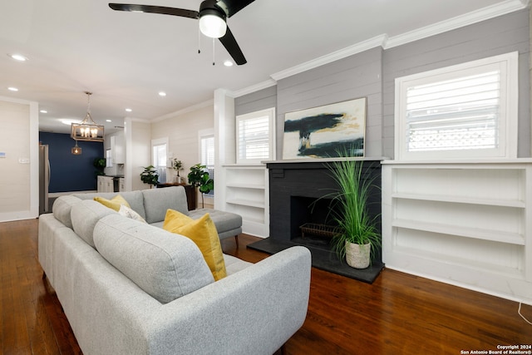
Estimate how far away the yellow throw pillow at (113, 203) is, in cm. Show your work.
Opposite edges: (93, 198), (130, 208)
True size: about 37.2 cm
Apparent size = sqrt((130 - 93)^2 + (208 - 198)^2) = 38 px
Focal length: about 230 px
Depth = focal length * true size / apparent size = 230 * 37.2 / 38 = 225.2 cm
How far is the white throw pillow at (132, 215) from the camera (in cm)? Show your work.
Opposite edges: (118, 211), (146, 221)
True size: about 27.2 cm
Apparent size = sqrt((146 - 118)^2 + (221 - 211)^2) = 30 px
Depth = focal length * true size / apparent size = 230 * 27.2 / 30 = 208.5 cm
